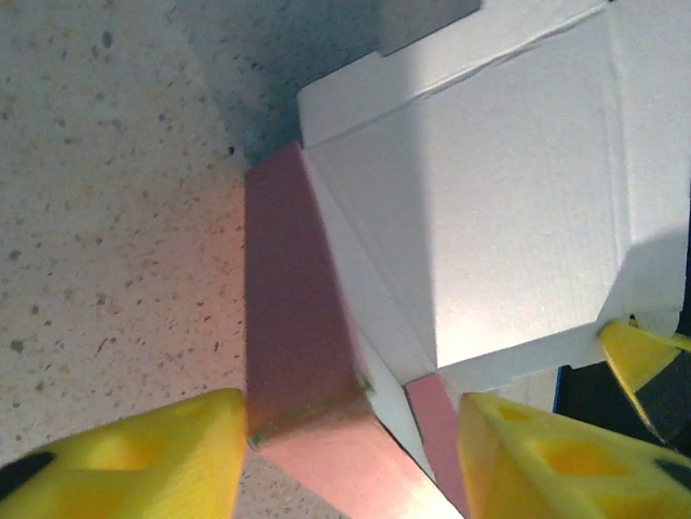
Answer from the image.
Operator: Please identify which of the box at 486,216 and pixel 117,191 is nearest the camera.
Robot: pixel 117,191
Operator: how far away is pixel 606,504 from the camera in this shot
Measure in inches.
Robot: 2.2
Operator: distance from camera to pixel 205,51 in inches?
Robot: 6.7
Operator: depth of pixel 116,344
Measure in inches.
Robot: 6.1
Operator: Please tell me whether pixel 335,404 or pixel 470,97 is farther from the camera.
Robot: pixel 470,97
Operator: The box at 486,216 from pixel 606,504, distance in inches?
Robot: 6.3
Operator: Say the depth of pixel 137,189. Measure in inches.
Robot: 6.1
